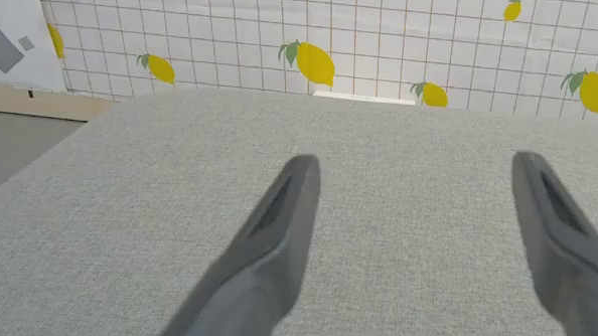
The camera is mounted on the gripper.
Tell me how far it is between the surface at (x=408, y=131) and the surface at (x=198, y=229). approximately 20.8 cm
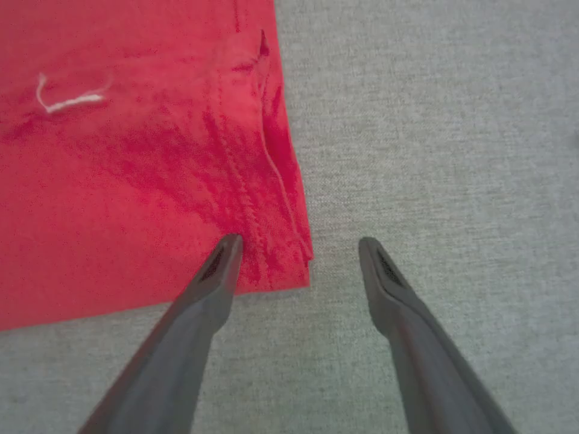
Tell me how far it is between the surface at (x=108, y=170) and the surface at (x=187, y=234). approximately 3.8 cm
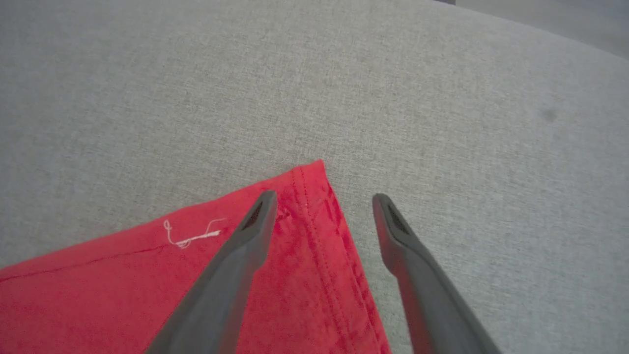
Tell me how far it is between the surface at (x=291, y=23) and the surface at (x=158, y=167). approximately 13.6 cm
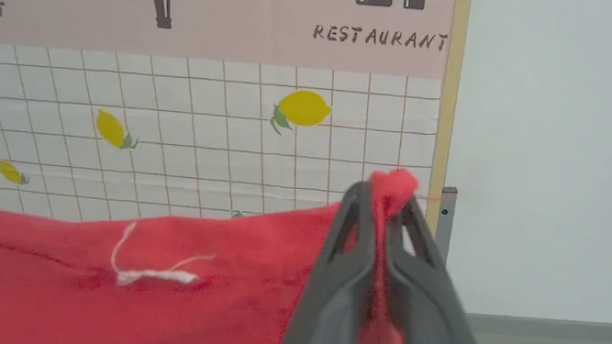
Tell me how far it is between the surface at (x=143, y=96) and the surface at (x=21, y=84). approximately 18.2 cm
